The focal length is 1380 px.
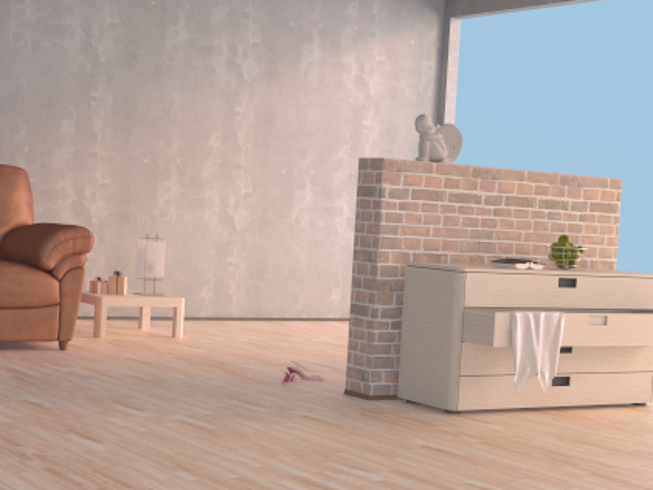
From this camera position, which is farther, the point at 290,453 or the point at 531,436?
the point at 531,436

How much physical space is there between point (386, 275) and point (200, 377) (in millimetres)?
1086

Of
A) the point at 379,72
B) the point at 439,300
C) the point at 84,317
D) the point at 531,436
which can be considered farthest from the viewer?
the point at 379,72

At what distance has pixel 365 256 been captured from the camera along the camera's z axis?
6056mm

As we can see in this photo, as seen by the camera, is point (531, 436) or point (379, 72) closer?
point (531, 436)

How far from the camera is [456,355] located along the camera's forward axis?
566 centimetres

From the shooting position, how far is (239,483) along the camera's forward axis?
4.07 meters

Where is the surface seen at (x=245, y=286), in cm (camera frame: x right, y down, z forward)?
(-56, 29, 978)

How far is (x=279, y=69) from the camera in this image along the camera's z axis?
984 centimetres

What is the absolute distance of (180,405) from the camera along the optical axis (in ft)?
18.2

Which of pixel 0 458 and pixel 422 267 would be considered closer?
pixel 0 458

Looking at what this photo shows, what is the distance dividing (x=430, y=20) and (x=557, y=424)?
5492 mm

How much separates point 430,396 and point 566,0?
4.40m

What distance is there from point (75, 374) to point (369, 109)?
445 cm

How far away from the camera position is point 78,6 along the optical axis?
29.7ft

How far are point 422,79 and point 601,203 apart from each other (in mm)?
4035

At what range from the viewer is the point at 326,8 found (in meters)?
10.0

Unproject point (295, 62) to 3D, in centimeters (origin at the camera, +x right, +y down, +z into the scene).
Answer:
(-22, -130, 990)

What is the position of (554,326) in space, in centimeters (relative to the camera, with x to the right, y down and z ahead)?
(94, 34, 563)

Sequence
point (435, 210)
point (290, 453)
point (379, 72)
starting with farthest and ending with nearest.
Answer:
point (379, 72)
point (435, 210)
point (290, 453)

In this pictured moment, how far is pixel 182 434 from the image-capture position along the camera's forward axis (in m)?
4.86

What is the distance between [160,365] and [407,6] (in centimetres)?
446

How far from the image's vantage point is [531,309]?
19.8 feet
